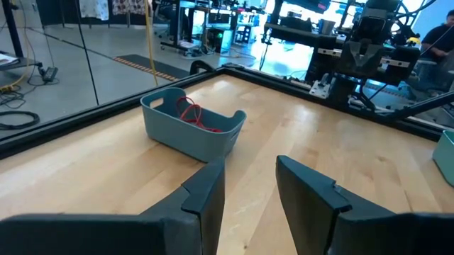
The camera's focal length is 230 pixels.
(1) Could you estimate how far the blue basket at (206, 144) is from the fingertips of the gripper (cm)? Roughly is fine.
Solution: 21 cm
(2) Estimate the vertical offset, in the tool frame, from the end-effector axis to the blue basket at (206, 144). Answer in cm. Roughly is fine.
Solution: down: 7 cm
